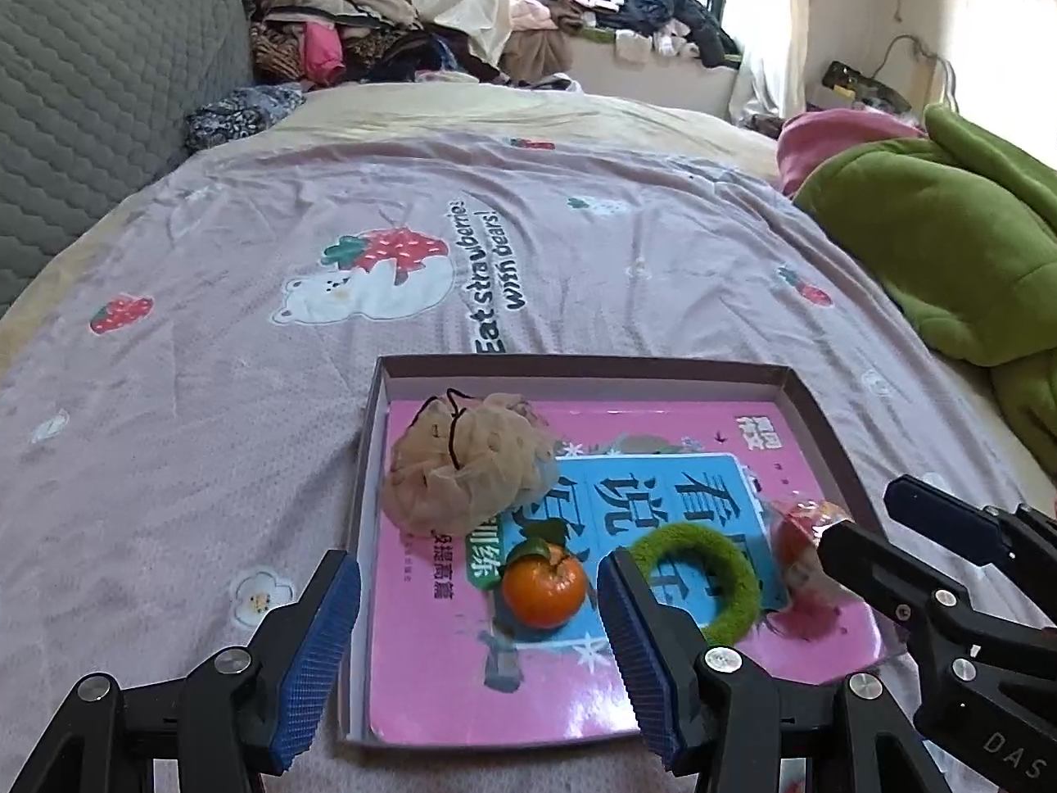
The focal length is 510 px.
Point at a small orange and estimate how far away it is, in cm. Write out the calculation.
Location: (543, 591)
Edges: (508, 607), (584, 569)
Span in pixels = √((584 − 508)² + (607 − 569)²) = 85 px
Actual span ≈ 3.8 cm
Depth = focal length × actual span / span in pixels = 510 × 3.8 / 85 = 22.8 cm
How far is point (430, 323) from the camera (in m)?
0.380
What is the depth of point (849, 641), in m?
0.212
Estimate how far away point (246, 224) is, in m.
0.486
